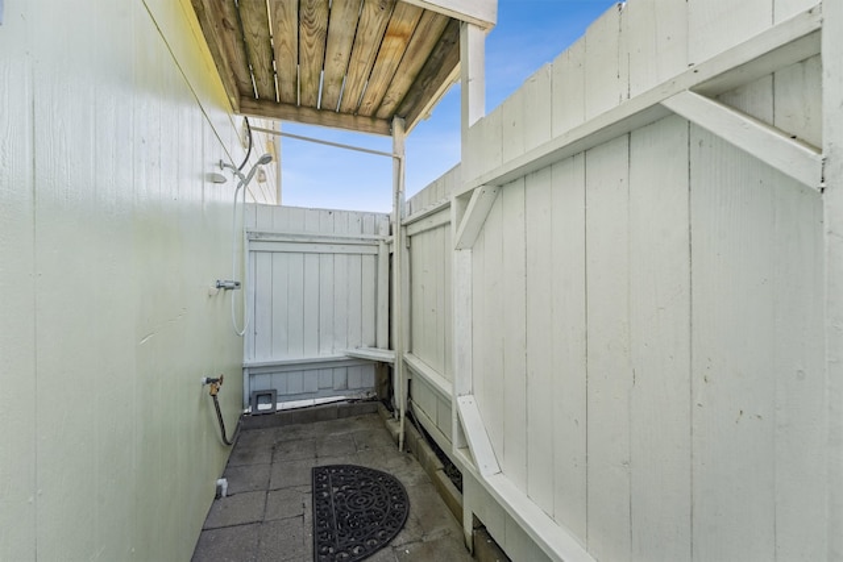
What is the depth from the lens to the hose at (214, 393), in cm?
190.6
